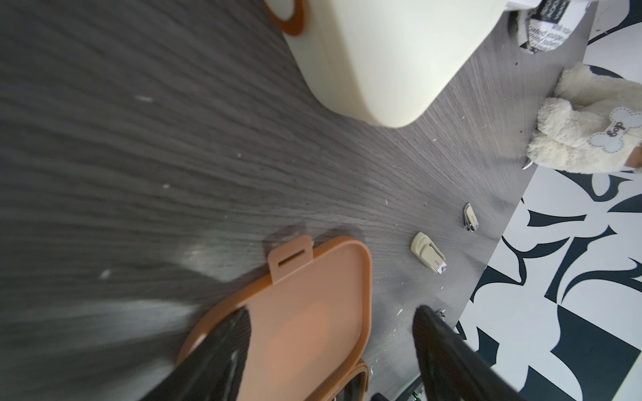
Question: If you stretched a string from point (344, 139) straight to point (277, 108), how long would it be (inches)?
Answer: 1.4 in or so.

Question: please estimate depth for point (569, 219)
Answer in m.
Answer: Approximately 0.580 m.

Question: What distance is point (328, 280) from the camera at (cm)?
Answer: The depth is 12.3 cm.

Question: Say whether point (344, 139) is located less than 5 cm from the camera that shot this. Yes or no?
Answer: no

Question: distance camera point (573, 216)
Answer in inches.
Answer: Roughly 22.8 in from the viewpoint.

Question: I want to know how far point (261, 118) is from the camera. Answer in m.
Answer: Point (261, 118) sits about 0.074 m away.

